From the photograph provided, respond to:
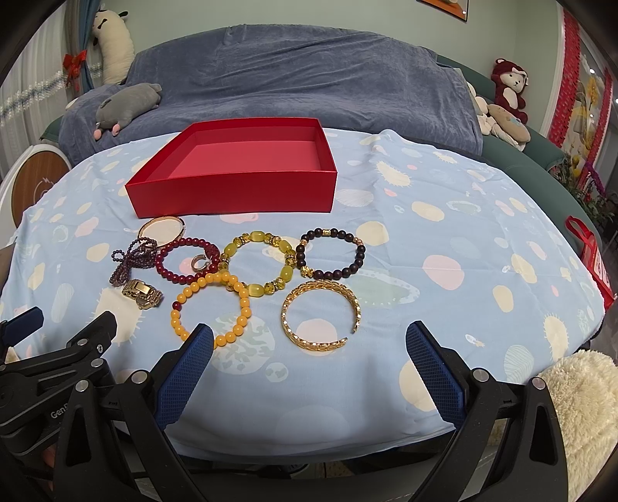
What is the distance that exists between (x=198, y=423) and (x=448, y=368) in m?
0.14

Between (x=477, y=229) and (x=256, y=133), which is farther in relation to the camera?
(x=256, y=133)

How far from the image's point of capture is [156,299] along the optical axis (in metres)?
0.16

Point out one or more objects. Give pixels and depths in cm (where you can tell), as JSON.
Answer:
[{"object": "blue covered sofa", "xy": [301, 85], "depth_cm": 99.7}, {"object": "yellow bracelet", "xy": [257, 236]}, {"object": "dark bead bracelet", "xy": [359, 259]}, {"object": "gold cuff", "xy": [316, 341], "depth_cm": 15.7}, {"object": "gold watch", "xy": [141, 293], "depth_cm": 15.9}, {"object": "thin gold bangle", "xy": [162, 224]}]

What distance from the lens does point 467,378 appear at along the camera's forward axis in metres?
0.06

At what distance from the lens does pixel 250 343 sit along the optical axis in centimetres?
15.3

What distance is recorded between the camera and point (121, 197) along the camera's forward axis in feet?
0.89

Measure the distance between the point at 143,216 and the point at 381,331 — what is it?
0.28 meters

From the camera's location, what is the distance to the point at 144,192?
0.21 meters

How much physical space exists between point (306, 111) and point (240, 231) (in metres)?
0.83

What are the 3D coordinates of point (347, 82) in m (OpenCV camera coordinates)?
(0.195, -0.935, 1.002)

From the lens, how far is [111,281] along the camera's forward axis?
169mm

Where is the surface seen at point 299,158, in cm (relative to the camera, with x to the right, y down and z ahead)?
(-1.6, -16.0, 35.3)

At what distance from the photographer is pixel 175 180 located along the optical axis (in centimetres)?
20.7

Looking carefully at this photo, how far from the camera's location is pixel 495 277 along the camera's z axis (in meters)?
0.21

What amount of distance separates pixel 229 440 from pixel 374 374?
0.333 ft

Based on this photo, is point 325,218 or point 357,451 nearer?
point 357,451

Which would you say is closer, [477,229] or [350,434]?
[350,434]
